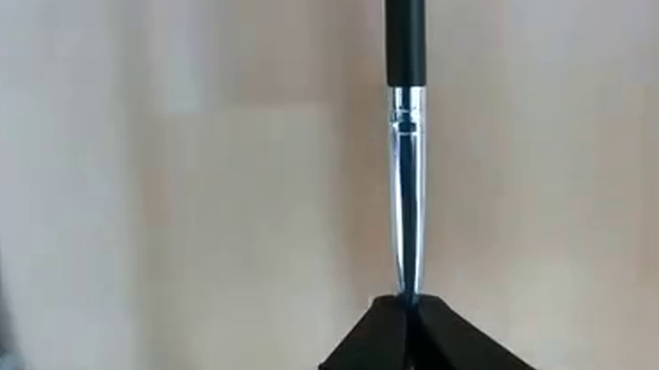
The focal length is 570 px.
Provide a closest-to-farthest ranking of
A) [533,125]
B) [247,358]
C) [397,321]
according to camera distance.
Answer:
[397,321] < [533,125] < [247,358]

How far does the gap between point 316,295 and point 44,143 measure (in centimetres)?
8.1

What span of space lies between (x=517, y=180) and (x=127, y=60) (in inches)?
3.99

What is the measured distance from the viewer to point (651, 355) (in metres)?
0.142

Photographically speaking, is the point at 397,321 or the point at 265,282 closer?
the point at 397,321

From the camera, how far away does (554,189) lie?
0.457 ft

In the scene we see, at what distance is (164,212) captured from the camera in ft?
0.503

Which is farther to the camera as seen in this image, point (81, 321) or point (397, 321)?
point (81, 321)

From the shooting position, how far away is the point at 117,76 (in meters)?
0.149

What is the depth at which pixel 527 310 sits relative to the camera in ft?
0.476

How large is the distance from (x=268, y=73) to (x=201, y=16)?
0.021 m

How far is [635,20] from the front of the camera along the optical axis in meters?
0.131

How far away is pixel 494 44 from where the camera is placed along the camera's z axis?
0.136m

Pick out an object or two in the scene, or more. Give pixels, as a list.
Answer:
- thin paintbrush (406, 125)

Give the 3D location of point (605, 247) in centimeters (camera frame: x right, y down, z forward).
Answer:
(7.0, 1.6, 14.0)

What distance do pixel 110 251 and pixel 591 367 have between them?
133 millimetres

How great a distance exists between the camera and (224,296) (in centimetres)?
15.6

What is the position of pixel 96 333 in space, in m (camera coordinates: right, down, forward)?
(-0.066, 0.042, 0.163)
